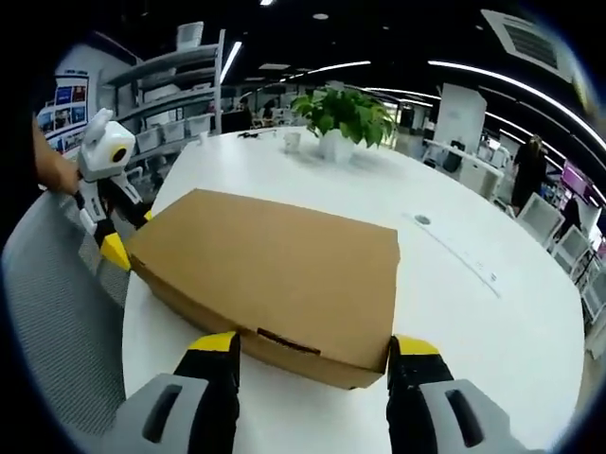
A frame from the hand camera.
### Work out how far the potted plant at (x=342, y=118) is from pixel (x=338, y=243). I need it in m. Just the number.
0.577

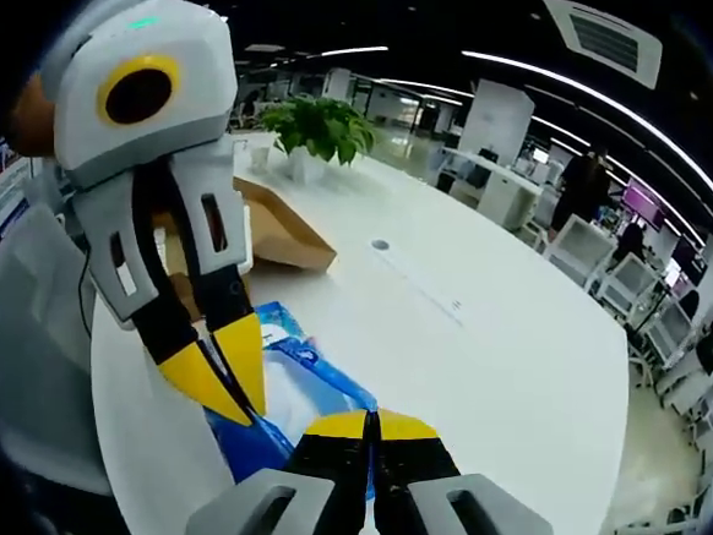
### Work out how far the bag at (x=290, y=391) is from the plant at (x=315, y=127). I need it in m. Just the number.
0.751

